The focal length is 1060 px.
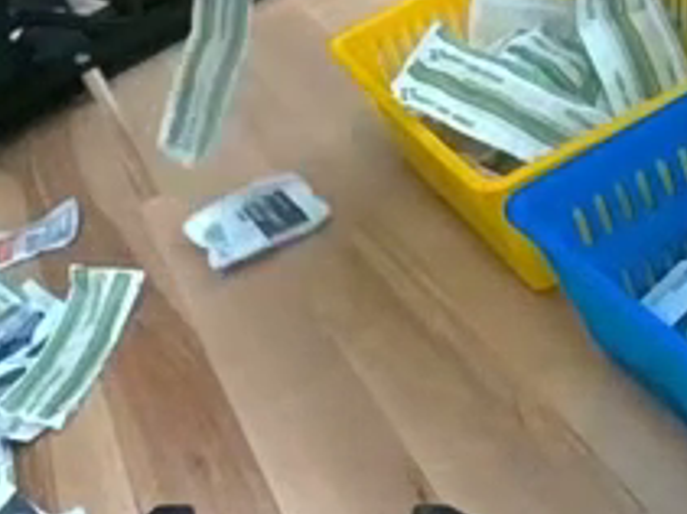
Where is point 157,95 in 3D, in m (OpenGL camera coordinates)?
(-0.109, 0.092, -0.611)

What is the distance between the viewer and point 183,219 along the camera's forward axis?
49.0 centimetres

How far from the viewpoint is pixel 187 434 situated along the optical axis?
36.7cm

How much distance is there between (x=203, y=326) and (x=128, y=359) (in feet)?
0.109

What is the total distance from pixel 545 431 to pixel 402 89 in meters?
0.126

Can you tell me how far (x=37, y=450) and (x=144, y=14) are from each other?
0.361 meters

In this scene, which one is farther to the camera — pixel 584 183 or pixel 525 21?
pixel 525 21

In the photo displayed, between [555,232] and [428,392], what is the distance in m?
0.079

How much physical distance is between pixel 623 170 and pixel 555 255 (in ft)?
0.159

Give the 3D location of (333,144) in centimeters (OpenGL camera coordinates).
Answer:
(-0.6, 5.1, -49.6)

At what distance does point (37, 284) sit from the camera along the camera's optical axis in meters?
0.481

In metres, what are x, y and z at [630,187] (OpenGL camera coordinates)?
(0.082, 0.019, -0.323)

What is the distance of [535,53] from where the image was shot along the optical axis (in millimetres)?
389

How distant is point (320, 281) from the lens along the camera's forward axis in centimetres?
41.3

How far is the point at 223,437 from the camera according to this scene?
360mm

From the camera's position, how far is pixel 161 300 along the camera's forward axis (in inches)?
17.36

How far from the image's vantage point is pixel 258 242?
44.9 centimetres

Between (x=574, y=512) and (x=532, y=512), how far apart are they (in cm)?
1.1

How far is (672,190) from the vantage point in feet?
1.076
